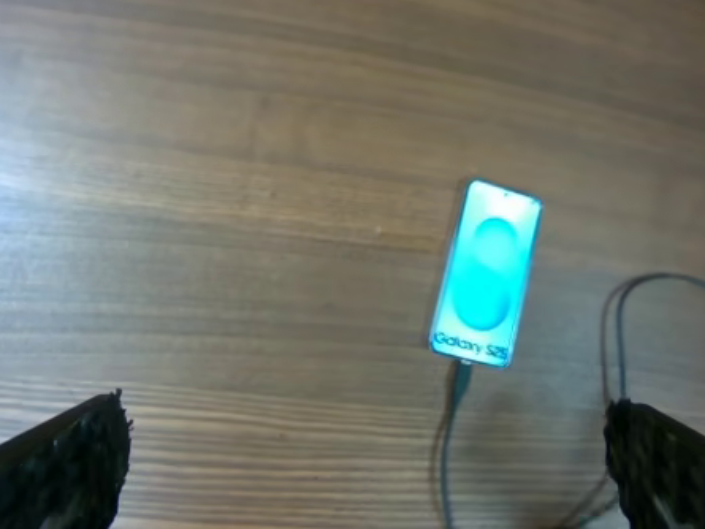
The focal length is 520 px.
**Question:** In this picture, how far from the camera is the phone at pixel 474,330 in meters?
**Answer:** It's about 0.42 m away.

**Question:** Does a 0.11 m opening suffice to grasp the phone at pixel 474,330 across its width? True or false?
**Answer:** True.

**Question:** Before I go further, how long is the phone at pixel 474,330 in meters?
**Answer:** Probably 0.15 m.

